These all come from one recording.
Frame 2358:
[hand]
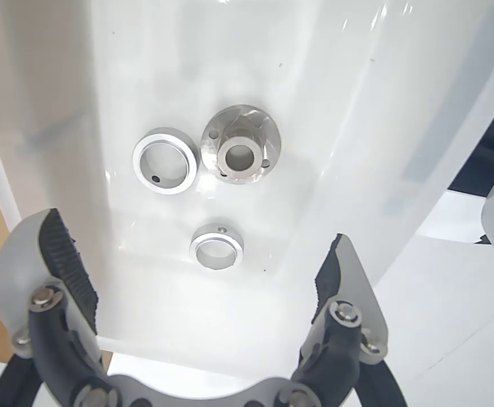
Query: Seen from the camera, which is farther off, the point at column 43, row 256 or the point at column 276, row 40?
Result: My answer is the point at column 276, row 40.
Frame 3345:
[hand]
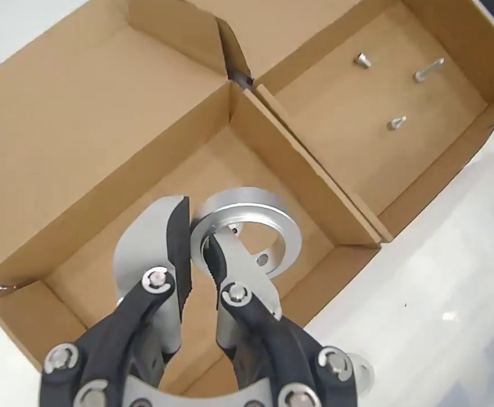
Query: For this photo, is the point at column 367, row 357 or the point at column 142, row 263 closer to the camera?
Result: The closer one is the point at column 142, row 263.
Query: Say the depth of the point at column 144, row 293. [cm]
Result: Around 8 cm.
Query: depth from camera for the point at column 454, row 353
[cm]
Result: 37 cm or so.
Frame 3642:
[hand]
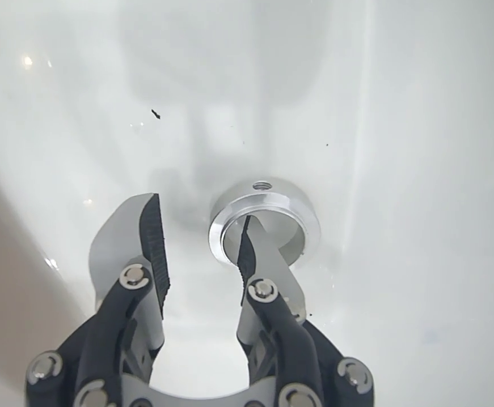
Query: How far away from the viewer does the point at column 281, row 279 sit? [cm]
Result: Roughly 10 cm.
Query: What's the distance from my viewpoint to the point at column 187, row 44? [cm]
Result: Depth: 10 cm.
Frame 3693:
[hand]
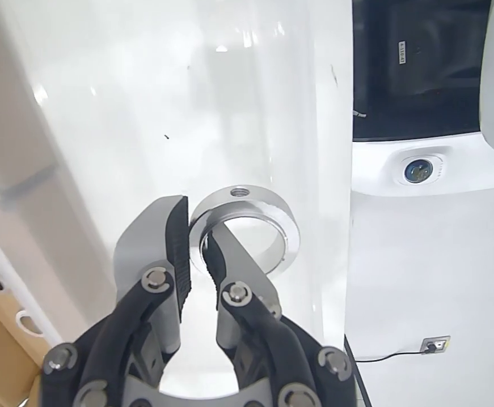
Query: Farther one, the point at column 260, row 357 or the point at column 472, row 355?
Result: The more distant is the point at column 472, row 355.
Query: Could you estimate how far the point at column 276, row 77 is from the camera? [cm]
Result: The camera is 20 cm from the point at column 276, row 77.
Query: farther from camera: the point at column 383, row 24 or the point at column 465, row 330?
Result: The more distant is the point at column 465, row 330.
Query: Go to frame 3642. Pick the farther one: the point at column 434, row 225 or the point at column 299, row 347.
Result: The point at column 434, row 225 is the more distant one.
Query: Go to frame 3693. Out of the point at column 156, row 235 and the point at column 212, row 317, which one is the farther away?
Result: The point at column 212, row 317 is farther.
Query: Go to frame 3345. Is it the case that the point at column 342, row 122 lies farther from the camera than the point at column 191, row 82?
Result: Yep
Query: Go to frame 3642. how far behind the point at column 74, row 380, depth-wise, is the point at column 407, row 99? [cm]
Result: 5 cm more distance.
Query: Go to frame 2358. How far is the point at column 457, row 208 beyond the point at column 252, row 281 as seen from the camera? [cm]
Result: That's about 36 cm.
